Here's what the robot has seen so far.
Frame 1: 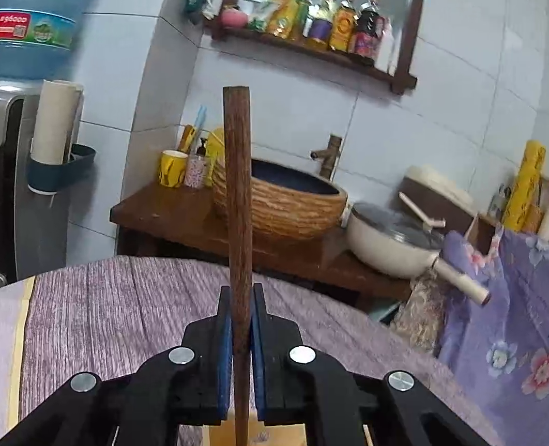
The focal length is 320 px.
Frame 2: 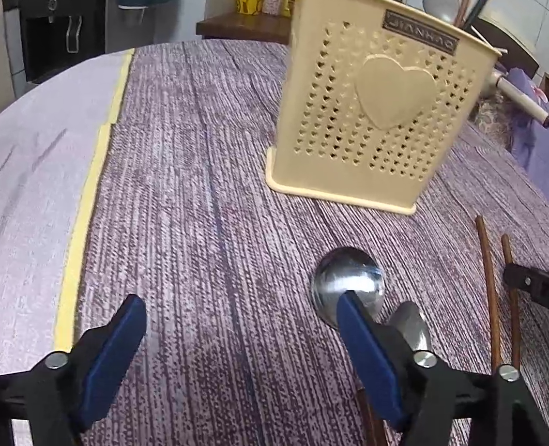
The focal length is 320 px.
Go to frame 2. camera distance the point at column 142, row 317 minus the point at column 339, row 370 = -4.5cm.
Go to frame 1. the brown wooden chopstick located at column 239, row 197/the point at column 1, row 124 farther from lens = The point at column 1, row 124.
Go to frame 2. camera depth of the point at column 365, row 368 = 8.5cm.
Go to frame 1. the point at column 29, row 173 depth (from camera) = 50.2cm.
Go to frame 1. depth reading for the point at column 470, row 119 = 104.5cm.
